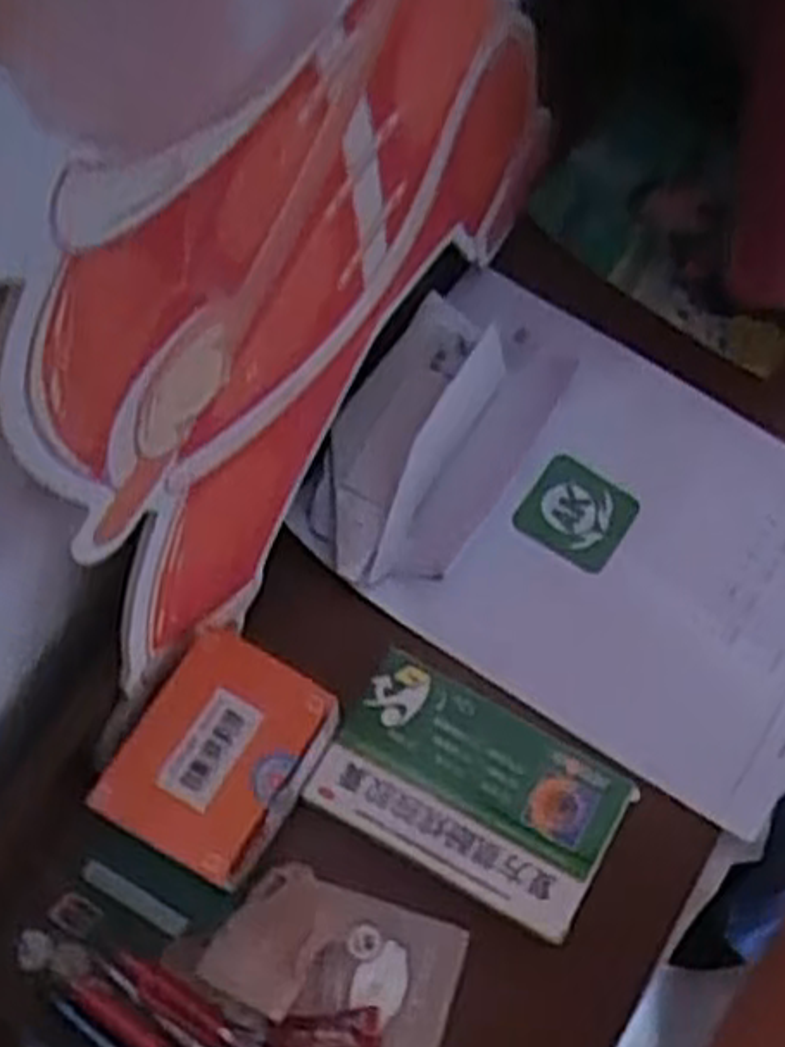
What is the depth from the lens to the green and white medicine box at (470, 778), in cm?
60.4
